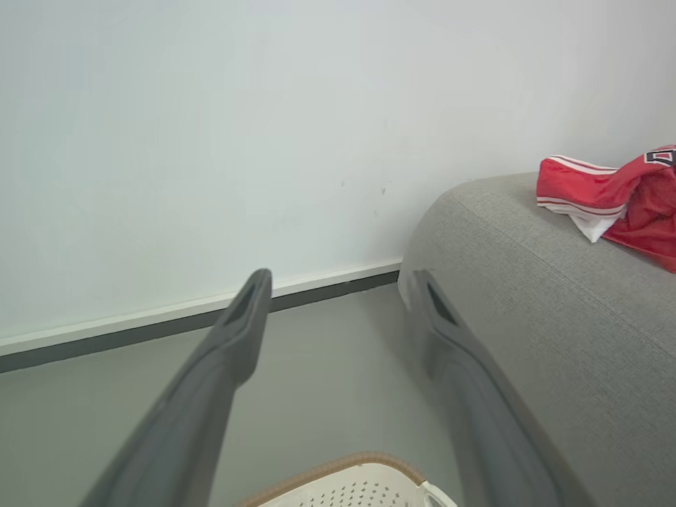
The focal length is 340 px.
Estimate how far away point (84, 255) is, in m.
0.486
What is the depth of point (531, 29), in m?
0.589
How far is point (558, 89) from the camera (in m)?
0.705
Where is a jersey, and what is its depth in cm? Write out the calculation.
Position in the image: (646, 203)
Edge pixels: (640, 155), (649, 258)
Size in pixels = sqrt((649 - 640)^2 + (258 - 155)^2) = 103 px
True size ≈ 11.8 cm
Depth = focal length * true size / size in pixels = 340 * 11.8 / 103 = 39.0 cm
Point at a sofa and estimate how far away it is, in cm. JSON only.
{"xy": [591, 337], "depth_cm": 36.6}
